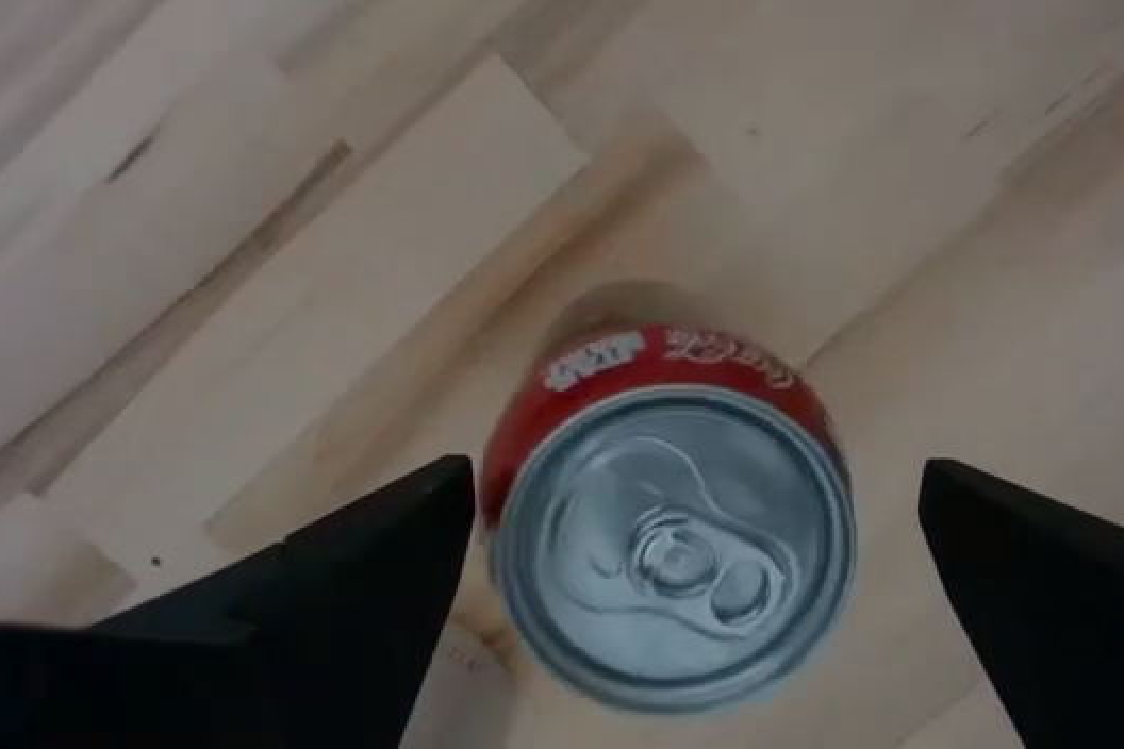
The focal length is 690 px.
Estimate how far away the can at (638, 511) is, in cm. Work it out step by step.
Physical size ≈ 5.7 cm
Edges: (485, 529), (847, 487)
Apparent size = √((847 - 485)² + (529 - 487)²) = 364 px
Depth = focal length · physical size / apparent size = 690 · 5.7 / 364 = 10.8 cm
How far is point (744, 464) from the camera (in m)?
0.106
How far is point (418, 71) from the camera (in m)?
0.199
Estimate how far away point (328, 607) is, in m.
0.066
